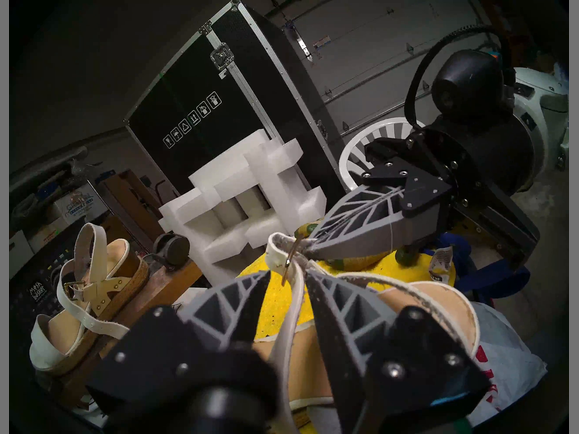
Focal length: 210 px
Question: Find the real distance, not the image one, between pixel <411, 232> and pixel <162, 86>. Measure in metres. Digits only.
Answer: 1.45

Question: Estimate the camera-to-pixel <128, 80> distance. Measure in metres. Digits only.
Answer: 2.56

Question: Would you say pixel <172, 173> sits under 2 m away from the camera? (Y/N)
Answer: Y

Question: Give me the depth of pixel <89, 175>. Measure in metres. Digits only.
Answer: 1.82

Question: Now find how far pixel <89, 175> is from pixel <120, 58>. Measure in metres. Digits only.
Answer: 1.59

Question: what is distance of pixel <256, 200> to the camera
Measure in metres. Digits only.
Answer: 1.15

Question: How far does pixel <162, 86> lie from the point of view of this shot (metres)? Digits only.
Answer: 1.08

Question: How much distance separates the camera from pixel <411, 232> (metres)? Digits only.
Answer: 0.14

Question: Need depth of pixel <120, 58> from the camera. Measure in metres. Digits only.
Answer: 2.08

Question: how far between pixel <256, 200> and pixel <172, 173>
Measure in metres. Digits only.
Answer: 0.68

